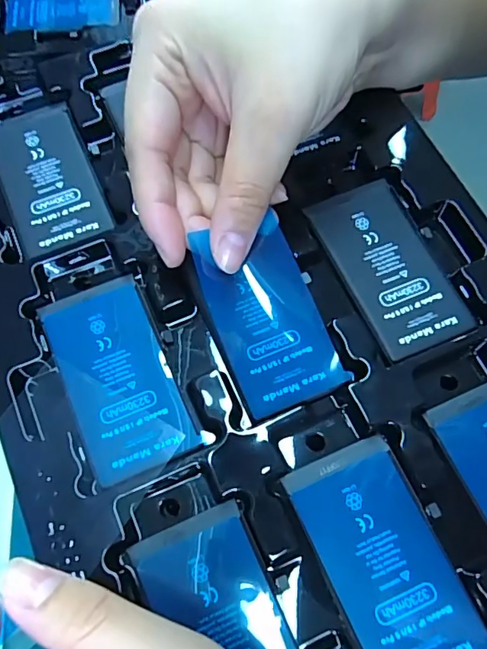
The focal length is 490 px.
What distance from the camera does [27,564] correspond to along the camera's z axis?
13.1 centimetres

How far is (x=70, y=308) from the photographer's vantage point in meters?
0.214

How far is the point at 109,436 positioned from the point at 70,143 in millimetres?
150

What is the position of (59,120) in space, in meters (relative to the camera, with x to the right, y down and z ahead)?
(-0.092, -0.100, 0.260)

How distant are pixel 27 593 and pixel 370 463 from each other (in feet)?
0.411

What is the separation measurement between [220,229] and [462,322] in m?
0.110

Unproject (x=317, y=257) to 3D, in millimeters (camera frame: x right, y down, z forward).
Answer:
(33, -28, 221)

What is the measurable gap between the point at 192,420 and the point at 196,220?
0.081 meters

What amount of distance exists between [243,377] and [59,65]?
18.9 cm

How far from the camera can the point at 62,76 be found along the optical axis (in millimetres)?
263

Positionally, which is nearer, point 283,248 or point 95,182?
point 283,248

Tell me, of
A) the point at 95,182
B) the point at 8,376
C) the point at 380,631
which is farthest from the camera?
the point at 95,182

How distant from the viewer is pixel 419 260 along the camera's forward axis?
0.223 meters

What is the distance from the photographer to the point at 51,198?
24.0cm

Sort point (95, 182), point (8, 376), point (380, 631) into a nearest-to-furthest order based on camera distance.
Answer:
point (380, 631) → point (8, 376) → point (95, 182)

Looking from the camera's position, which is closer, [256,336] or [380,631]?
[380,631]

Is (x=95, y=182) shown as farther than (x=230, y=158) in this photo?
Yes

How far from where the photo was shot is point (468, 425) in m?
0.190

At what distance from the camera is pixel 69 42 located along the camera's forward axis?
0.395 meters

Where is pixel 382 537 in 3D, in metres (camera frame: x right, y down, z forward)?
(0.051, 0.080, 0.171)

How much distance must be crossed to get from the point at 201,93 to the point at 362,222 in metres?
0.090

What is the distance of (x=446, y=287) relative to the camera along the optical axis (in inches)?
8.54

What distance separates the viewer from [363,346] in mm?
200
